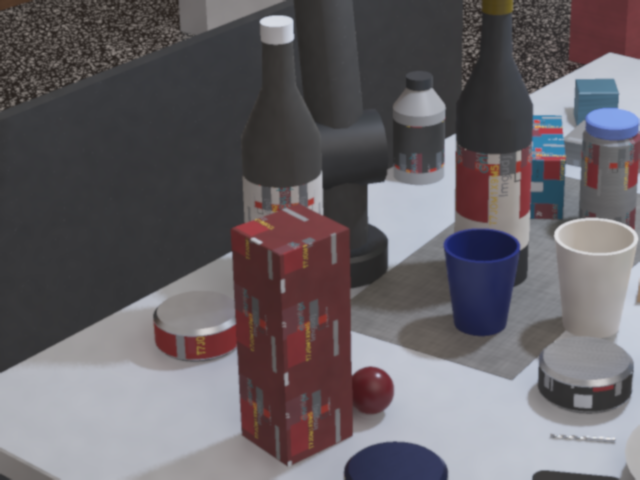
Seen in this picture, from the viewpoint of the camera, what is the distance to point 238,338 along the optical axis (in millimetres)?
1422

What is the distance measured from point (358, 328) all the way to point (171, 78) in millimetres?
526

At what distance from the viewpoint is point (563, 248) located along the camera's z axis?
61.83 inches

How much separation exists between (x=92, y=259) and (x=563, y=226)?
642 millimetres

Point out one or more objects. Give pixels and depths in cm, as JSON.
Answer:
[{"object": "can", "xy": [585, 375], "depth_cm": 147.9}, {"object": "bottle", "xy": [495, 138], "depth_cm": 162.3}]

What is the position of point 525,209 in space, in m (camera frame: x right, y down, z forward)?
(0.205, -0.030, 1.674)

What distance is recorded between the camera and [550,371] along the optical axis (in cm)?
149.0

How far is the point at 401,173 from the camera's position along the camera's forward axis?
1.93 m

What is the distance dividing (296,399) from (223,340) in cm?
19.6

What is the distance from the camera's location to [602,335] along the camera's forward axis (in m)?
1.60

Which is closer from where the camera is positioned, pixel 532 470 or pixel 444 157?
pixel 532 470

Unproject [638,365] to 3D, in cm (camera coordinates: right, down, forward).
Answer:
(29.6, 11.7, 156.0)

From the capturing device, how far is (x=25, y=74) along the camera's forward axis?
466.2 cm

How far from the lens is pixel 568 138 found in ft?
6.45

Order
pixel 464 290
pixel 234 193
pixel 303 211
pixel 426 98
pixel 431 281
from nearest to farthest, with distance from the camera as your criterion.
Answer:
1. pixel 303 211
2. pixel 464 290
3. pixel 431 281
4. pixel 426 98
5. pixel 234 193

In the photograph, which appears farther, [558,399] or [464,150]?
[464,150]

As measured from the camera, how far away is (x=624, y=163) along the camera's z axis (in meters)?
1.74

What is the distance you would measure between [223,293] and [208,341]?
140mm
